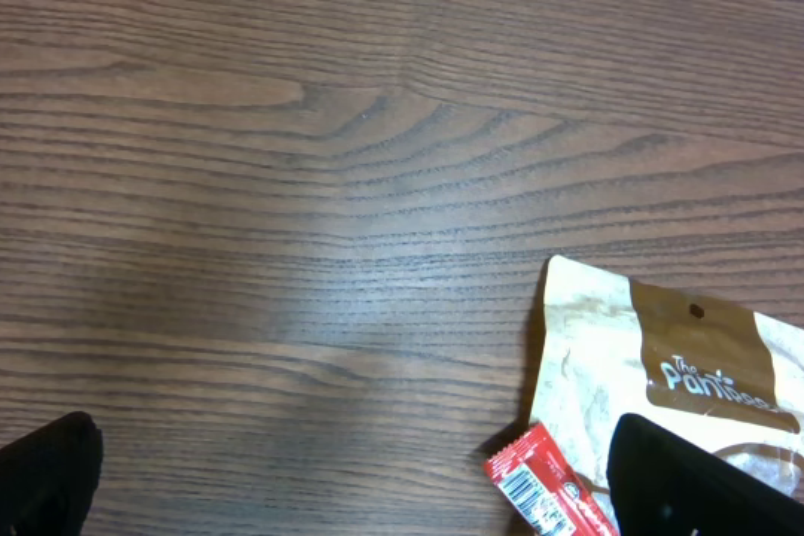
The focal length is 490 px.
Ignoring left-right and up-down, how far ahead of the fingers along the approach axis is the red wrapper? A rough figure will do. 81 millimetres
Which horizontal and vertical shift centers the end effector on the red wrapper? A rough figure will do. Right 81 millimetres / down 101 millimetres
